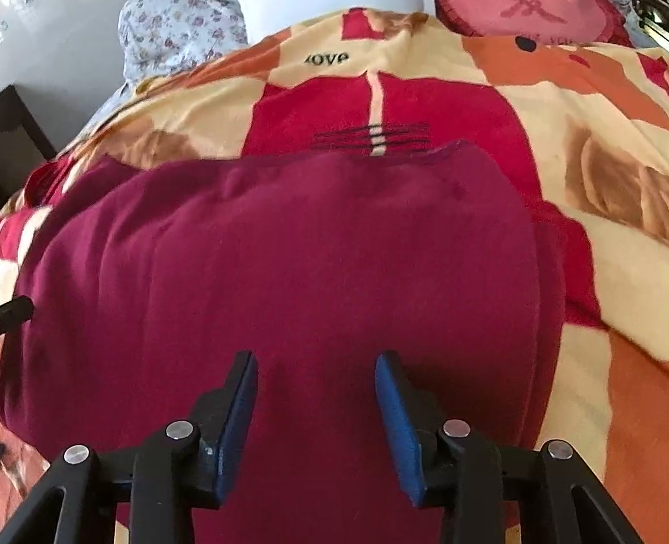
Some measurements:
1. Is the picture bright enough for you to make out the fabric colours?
Yes, it's well lit.
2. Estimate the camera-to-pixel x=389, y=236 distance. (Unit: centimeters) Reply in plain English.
14.8 cm.
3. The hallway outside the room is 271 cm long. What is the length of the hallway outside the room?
271 cm
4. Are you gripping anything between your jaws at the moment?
No, my jaws are open and nothing is gripped between them.
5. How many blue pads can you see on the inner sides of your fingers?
There are two blue pads.
